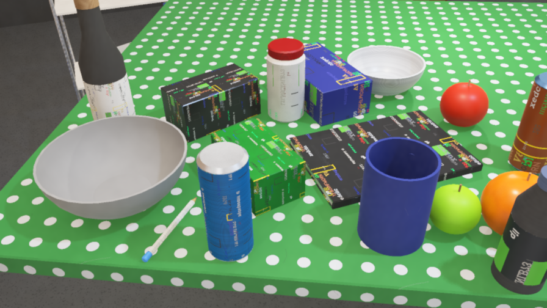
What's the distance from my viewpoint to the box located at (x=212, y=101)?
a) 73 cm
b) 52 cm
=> a)
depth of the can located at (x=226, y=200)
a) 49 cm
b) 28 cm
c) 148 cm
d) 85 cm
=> a)
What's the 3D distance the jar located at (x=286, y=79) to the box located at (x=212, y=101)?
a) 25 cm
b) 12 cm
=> b)
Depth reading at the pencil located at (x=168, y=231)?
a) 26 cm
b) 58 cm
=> b)
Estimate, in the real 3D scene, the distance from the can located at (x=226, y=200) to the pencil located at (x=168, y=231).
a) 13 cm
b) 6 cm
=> a)
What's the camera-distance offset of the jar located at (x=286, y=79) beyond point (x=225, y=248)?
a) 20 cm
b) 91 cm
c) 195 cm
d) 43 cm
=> a)
